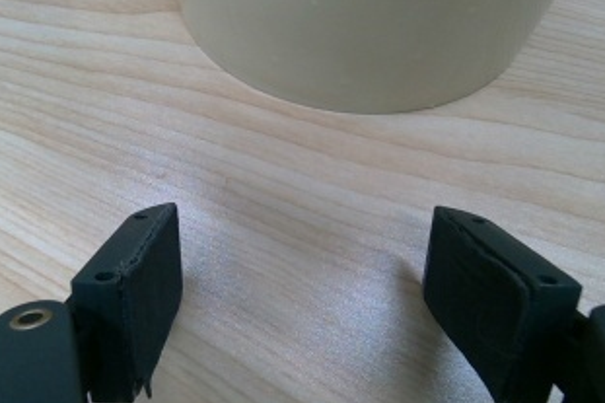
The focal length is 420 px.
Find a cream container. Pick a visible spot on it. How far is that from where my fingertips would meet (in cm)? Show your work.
Where the fingertips would meet: pixel (302, 246), depth ~ 11.2 cm
Cream container: pixel (364, 41), depth ~ 11.2 cm
Forward = object depth - fingertip depth = 11.2 - 11.2 = 0.0 cm
Right of the fingertips ~ 1.7 cm
Down from the fingertips ~ -5.4 cm
Straight-line distance = sqrt(forward**2 + right**2 + down**2) = sqrt(0.0**2 + 1.7**2 + (-5.4)**2) = 5.7 cm
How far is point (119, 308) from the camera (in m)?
0.063
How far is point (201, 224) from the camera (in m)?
0.115
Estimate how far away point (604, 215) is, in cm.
11.7
